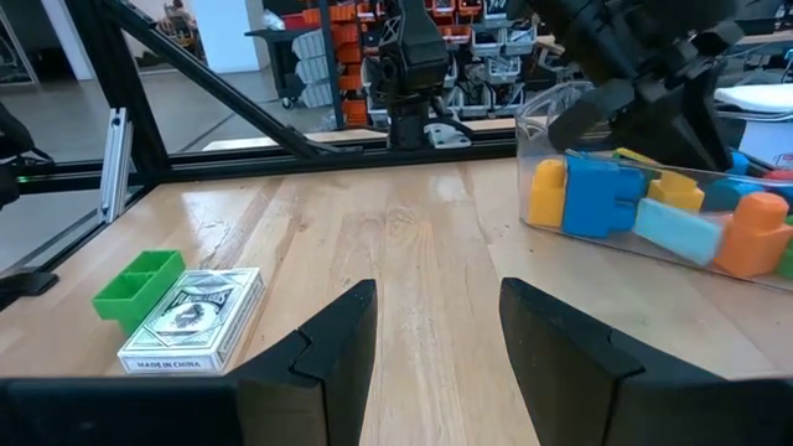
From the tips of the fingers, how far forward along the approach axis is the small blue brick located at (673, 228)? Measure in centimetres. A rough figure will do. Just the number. 20
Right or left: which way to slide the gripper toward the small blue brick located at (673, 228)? right
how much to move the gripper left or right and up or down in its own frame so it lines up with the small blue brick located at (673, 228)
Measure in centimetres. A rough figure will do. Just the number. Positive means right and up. 21, -6
